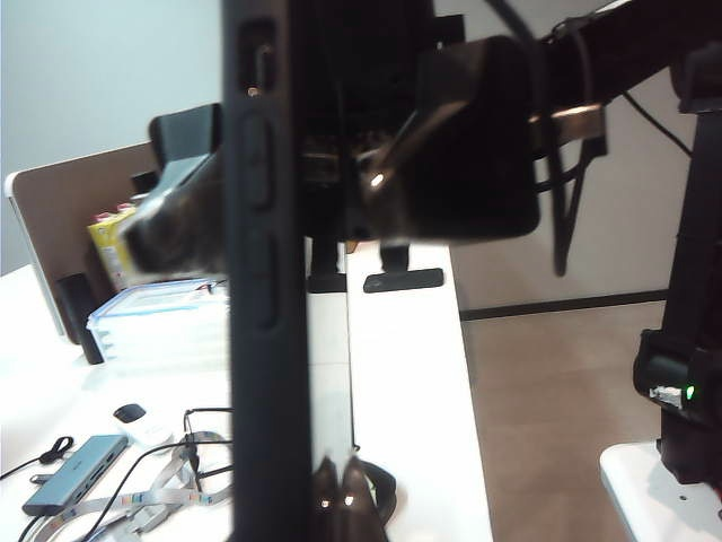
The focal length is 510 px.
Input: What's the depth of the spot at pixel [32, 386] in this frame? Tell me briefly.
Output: Looks like 87.1 centimeters.
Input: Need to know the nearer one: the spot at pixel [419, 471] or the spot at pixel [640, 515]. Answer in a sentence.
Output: The spot at pixel [640, 515] is in front.
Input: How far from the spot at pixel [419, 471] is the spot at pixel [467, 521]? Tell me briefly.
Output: ~8.1 centimeters
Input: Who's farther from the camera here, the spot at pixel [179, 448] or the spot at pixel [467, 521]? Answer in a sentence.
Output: It's the spot at pixel [179, 448].
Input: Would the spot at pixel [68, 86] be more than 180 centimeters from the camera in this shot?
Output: Yes
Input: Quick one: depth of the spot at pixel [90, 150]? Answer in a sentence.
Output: It's about 230.3 centimeters away.
